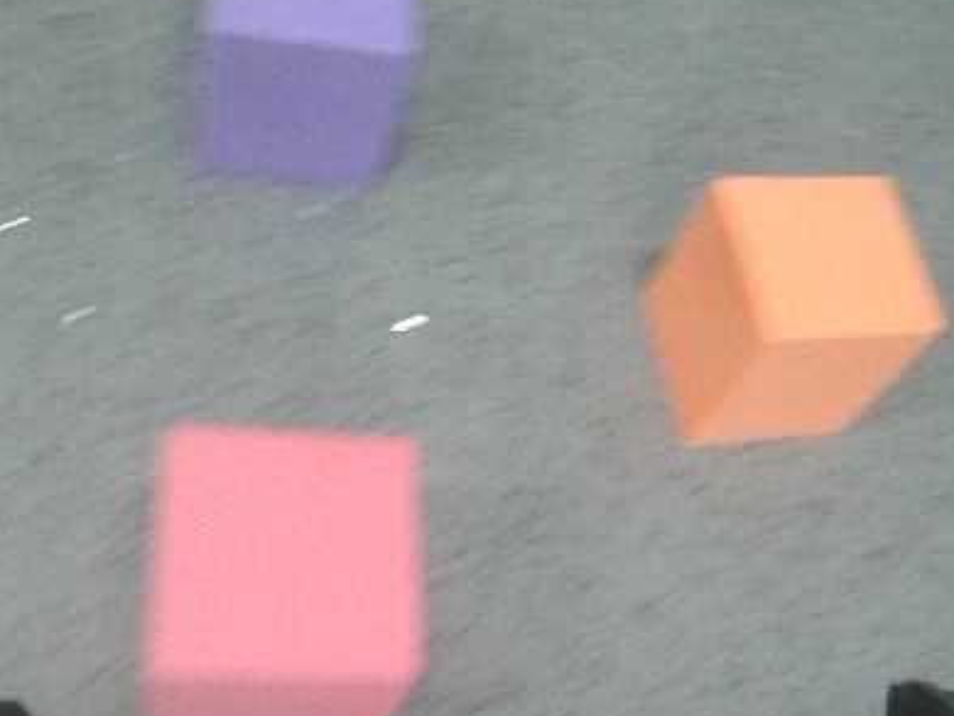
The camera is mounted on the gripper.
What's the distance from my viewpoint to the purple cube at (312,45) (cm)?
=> 35.6 centimetres.
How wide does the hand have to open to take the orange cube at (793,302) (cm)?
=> 8.8 centimetres.
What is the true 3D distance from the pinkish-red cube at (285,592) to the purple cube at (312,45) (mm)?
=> 176 millimetres.
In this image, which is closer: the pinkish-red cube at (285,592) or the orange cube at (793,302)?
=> The pinkish-red cube.
